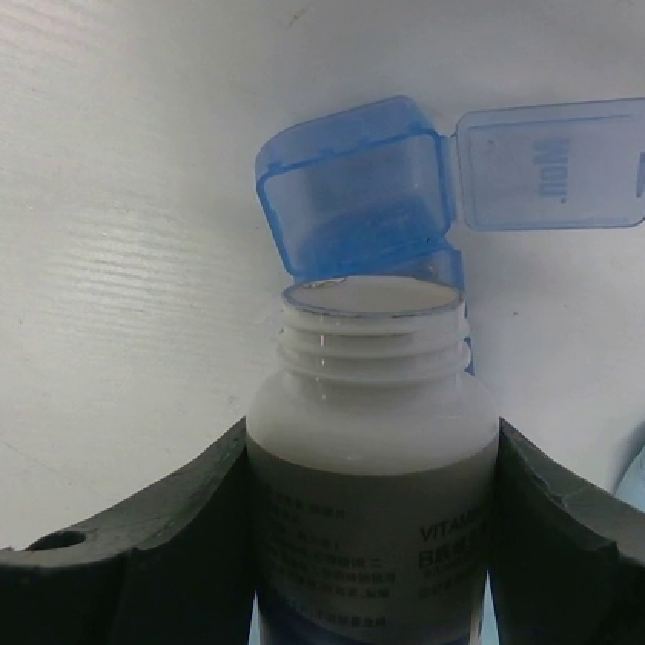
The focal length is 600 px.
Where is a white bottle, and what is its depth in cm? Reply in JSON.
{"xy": [373, 432], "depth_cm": 9.8}
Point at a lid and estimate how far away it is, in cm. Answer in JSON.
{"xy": [353, 185], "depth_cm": 12.2}
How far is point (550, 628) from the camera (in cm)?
8.6
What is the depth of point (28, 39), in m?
0.11
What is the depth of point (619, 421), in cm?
23.7
